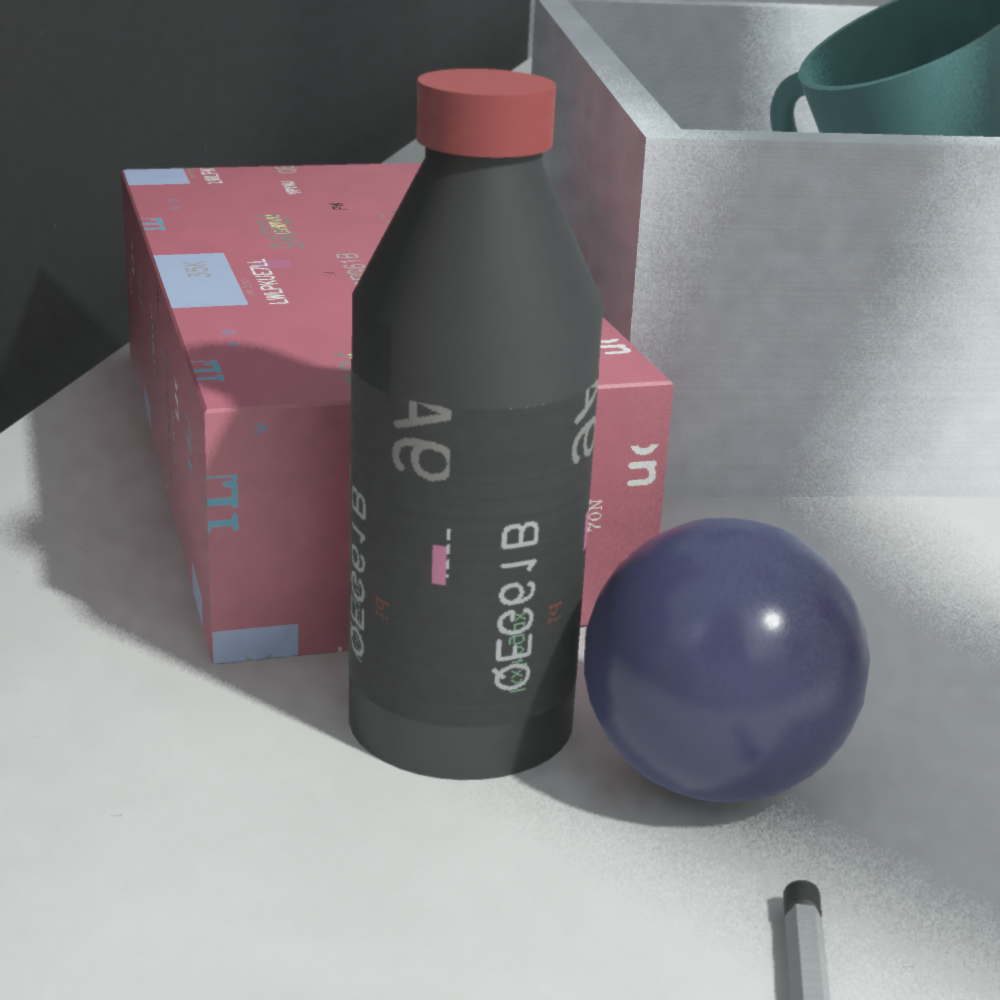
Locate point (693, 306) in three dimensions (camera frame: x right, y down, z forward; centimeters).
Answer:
(6.2, -6.2, 53.5)

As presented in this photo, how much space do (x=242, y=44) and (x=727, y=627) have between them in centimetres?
60.9

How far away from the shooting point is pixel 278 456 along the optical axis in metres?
0.429

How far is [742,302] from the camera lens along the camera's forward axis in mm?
536

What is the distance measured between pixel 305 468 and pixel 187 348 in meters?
0.055

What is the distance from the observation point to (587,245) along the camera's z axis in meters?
0.625

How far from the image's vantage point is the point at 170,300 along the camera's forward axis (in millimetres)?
496

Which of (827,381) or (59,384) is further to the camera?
(59,384)

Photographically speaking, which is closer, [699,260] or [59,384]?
[699,260]

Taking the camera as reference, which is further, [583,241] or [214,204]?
[583,241]

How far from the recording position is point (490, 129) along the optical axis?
0.354 metres

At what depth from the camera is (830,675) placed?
14.55 inches

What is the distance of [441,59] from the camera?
125.8 centimetres

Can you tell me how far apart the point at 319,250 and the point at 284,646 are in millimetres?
156

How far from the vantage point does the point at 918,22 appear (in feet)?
2.175

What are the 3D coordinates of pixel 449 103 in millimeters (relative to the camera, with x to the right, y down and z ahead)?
(-11, -83, 354)

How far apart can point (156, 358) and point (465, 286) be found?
21.4 centimetres
